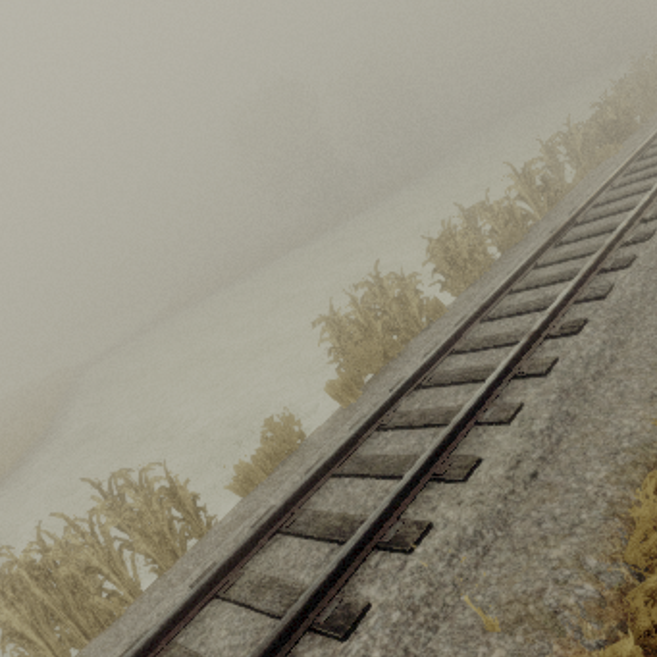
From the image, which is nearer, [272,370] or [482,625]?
[482,625]

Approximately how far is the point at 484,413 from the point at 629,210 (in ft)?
22.3

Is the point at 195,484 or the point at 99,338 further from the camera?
the point at 99,338

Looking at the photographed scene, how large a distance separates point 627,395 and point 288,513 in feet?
12.6

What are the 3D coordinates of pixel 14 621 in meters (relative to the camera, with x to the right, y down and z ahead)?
(-3.85, 3.60, 7.23)

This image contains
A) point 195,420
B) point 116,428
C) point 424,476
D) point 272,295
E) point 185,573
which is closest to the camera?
point 424,476

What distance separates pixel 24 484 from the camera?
62.0 feet

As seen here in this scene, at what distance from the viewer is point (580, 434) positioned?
20.1 feet

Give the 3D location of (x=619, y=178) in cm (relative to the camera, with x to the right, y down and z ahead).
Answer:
(644, -328, 1409)

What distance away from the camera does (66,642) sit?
760 centimetres

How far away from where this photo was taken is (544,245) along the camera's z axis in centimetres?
1157

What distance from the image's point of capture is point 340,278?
26.7 meters

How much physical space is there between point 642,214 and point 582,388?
5427 millimetres

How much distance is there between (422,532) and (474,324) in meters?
4.93

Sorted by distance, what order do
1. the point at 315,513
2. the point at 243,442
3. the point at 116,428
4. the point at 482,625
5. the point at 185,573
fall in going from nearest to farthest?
the point at 482,625 < the point at 315,513 < the point at 185,573 < the point at 243,442 < the point at 116,428

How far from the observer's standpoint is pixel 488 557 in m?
5.09

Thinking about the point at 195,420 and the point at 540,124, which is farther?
the point at 540,124

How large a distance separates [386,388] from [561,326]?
2.66 meters
